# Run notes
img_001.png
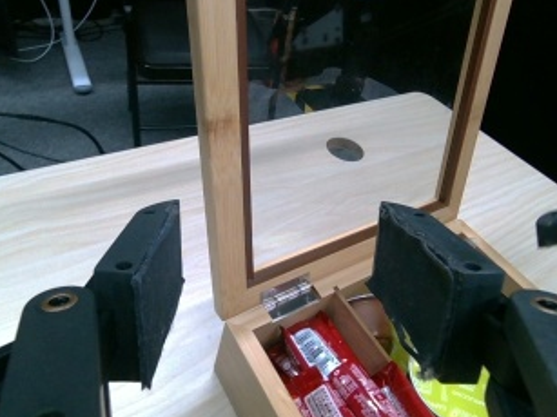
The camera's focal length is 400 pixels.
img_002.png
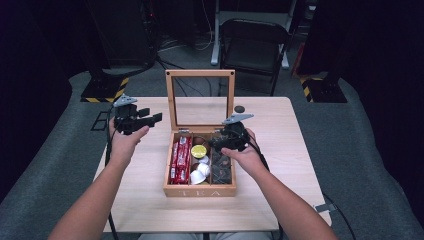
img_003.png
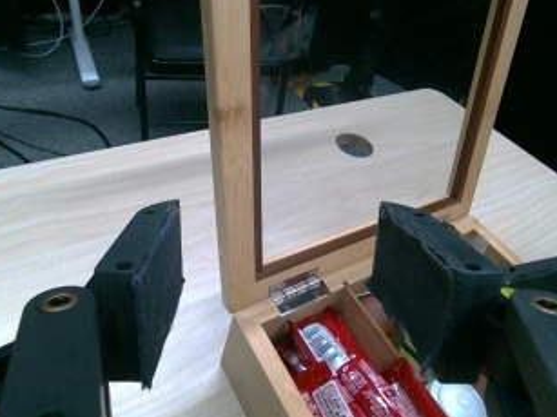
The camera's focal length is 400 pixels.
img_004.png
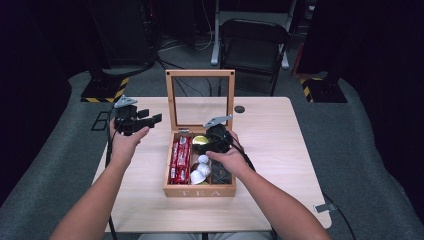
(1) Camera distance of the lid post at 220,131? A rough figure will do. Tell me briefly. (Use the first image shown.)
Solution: Close to 187 mm.
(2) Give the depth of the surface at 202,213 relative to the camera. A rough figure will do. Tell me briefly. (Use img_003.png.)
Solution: Its depth is about 382 mm.
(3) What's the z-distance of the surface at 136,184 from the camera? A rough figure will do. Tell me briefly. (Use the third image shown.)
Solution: Around 390 mm.
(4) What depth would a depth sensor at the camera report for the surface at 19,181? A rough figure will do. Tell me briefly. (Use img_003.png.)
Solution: Depth: 359 mm.
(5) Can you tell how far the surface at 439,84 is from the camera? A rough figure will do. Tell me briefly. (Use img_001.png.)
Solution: Maybe 282 mm.
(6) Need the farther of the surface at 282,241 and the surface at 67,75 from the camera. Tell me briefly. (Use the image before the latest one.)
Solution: The surface at 67,75 is further away.
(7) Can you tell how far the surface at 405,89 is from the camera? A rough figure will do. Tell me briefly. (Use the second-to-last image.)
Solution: Roughly 257 mm from the viewpoint.
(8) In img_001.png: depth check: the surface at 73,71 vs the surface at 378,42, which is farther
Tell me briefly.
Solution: The surface at 73,71 is the more distant one.
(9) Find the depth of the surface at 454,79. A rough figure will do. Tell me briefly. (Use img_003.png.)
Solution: 278 mm, roughly.
